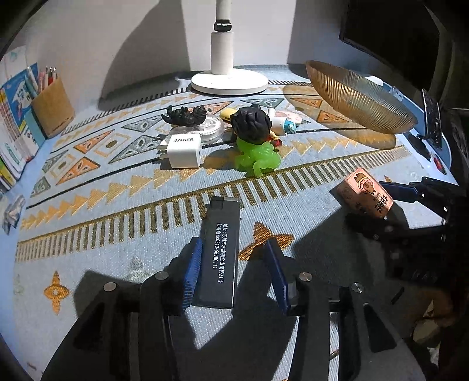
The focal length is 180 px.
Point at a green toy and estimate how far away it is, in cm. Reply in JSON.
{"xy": [261, 156], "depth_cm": 15.8}
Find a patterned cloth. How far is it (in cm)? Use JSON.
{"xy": [110, 210], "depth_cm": 14.1}
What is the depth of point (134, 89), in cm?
32.1
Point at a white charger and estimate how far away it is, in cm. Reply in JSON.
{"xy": [183, 150], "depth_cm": 15.3}
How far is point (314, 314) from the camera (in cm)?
5.2
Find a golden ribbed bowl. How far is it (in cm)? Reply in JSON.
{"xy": [352, 95], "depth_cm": 19.0}
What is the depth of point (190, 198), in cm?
15.2
